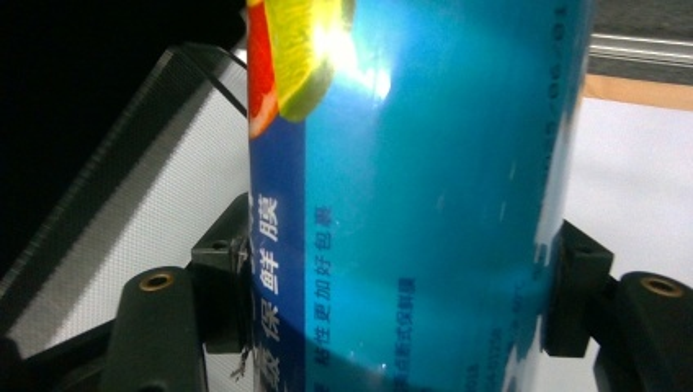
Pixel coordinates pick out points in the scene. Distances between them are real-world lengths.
[request] From the spot at pixel (228, 311), how far is the spot at pixel (621, 312)? Round it.
[reply] About 3 in.
[request] Determine whether the spot at pixel (66, 356) is positioned farther from the camera than the spot at pixel (621, 196). True or false?
[reply] false
[request] Is it more than 1.4 in from the camera to the spot at pixel (283, 43)? True or false?
[reply] true
[request] I want to know how far the spot at pixel (228, 311) is from the camera. Round it.
[reply] I'd estimate 3 in.
